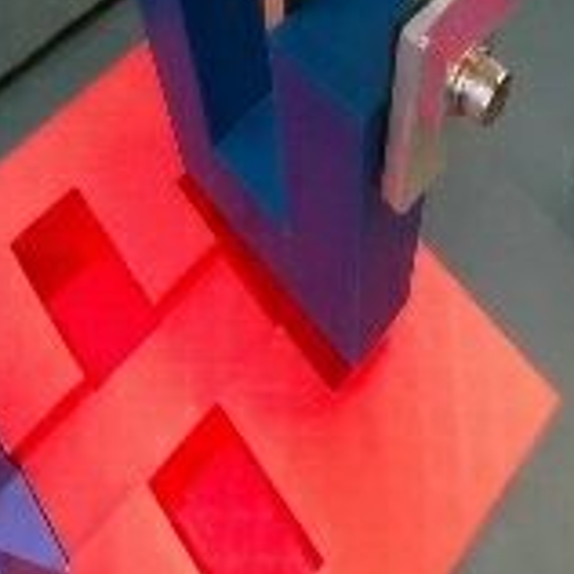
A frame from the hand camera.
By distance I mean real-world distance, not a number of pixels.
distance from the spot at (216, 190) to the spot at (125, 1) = 0.209 m.
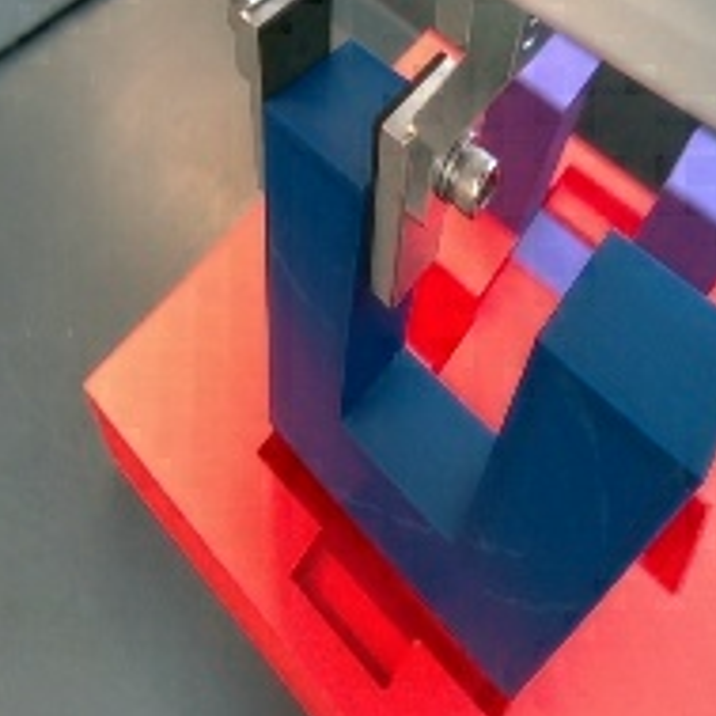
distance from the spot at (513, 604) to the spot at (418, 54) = 0.235 m.
